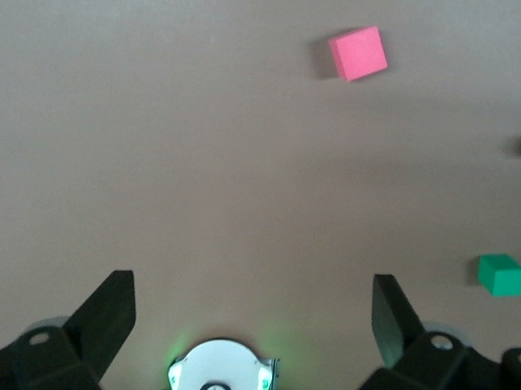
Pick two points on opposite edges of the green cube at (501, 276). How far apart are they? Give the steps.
Physical size ≈ 6.9 cm
Endpoints: (501, 254), (501, 295)
Size in the image = 295 - 254 = 41 px
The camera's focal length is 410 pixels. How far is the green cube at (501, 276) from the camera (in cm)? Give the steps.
Depth = focal length × physical size / size in the image = 410 × 6.9 / 41 = 69.0 cm
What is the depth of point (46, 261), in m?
0.69
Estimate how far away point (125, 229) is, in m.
0.67
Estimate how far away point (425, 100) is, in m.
0.64
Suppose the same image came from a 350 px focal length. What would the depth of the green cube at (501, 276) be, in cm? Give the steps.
Depth = focal length × physical size / size in the image = 350 × 6.9 / 41 = 58.9 cm
